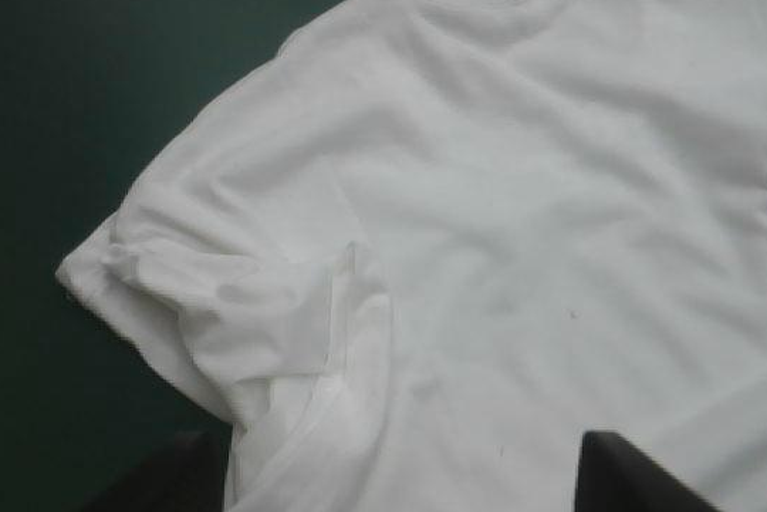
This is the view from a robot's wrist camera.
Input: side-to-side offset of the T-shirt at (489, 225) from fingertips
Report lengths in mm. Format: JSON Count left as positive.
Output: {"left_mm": -42}
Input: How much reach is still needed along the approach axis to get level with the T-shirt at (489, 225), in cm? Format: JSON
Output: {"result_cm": 20.2}
